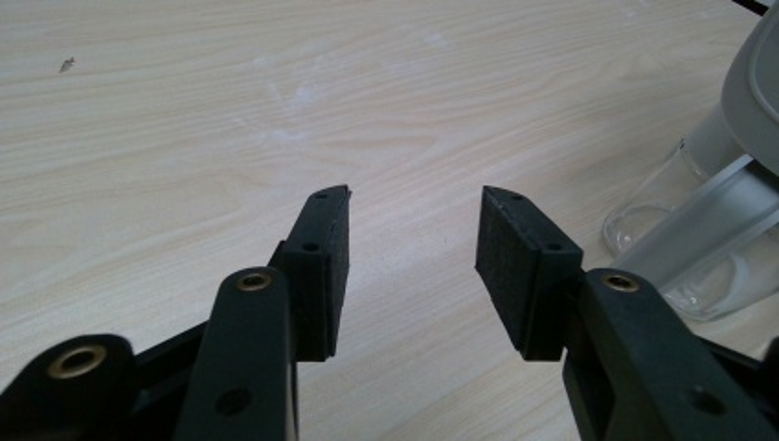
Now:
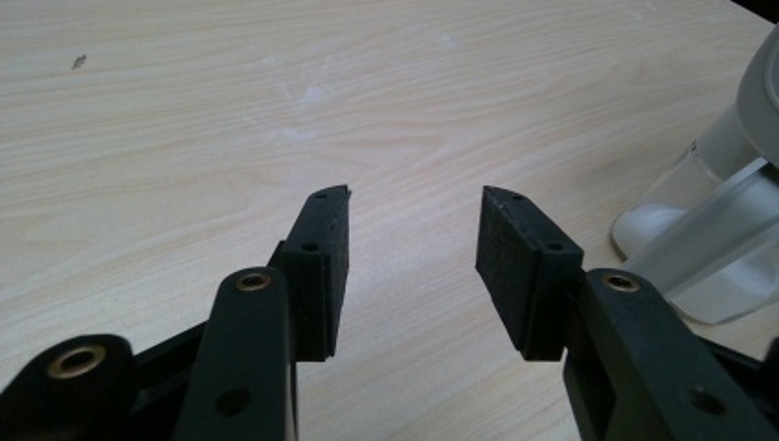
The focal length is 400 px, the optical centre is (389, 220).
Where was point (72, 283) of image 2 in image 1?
[60, 289]
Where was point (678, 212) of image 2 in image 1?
[667, 209]
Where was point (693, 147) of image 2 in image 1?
[682, 145]
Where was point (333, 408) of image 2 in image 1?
[323, 411]
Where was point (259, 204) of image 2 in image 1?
[249, 206]
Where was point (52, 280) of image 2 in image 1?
[39, 285]
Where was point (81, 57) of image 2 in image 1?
[69, 61]
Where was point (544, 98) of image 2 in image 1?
[536, 96]
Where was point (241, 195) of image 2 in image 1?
[231, 197]
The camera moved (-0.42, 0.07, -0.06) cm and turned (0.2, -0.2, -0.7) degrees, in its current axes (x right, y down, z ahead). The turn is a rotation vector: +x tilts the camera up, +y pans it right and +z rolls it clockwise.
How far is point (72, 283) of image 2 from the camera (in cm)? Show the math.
In image 1: (60, 289)
Lens distortion: small
Corrected for the turn = (60, 289) rotated by (-0.2, 0.2, 0.7) degrees = (61, 286)
Shift in x = 61 - 72 = -11 px
Pixels from centre = 61 - 389 = -328 px
Depth = (focal length · move right - pixels from centre · move ahead) / shift = (400 · (-0.42) - (-328) · (-0.06)) / (-11) = (-168 - 19.68) / (-11) = -187.68 / (-11) = 17.1 cm
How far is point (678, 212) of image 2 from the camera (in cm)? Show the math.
In image 1: (667, 209)
Lens distortion: small
Corrected for the turn = (667, 209) rotated by (-0.2, 0.2, 0.7) degrees = (669, 214)
Shift in x = 669 - 678 = -9 px, too small to triangulate
Depth by eye ≈ 18.3 cm
